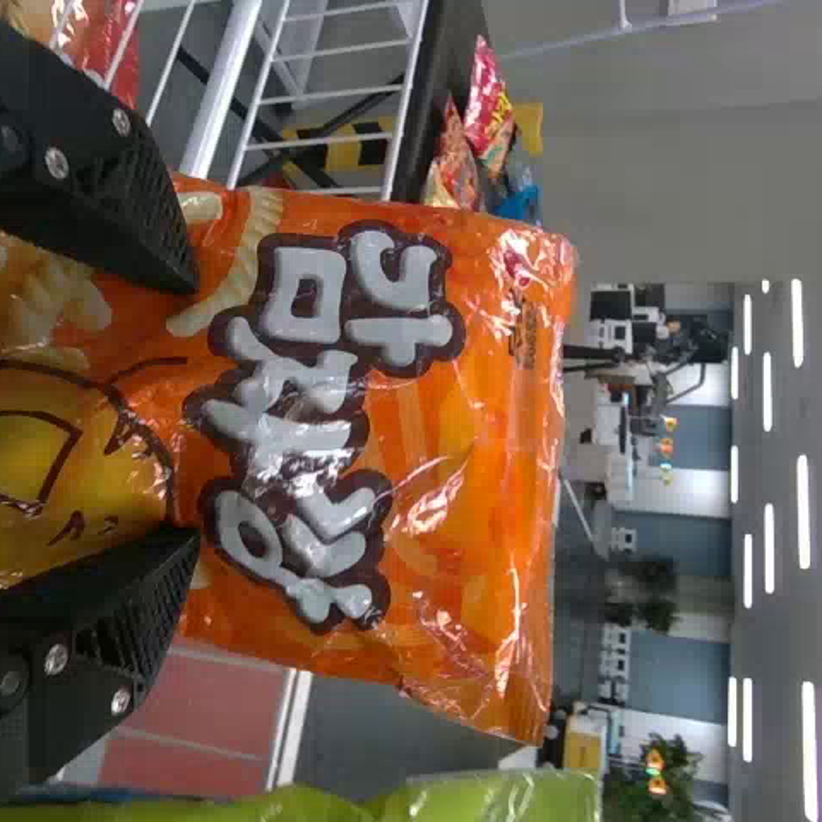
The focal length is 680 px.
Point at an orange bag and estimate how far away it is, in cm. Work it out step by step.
Position in the image: (452, 461)
Edges: (199, 641), (254, 187)
Size in the image = sqrt((254 - 199)^2 + (641 - 187)^2) = 457 px
Physical size ≈ 11.9 cm
Depth = focal length * physical size / size in the image = 680 * 11.9 / 457 = 17.7 cm
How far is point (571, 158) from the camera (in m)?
1.87
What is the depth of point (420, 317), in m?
0.17
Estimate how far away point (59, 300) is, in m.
0.16
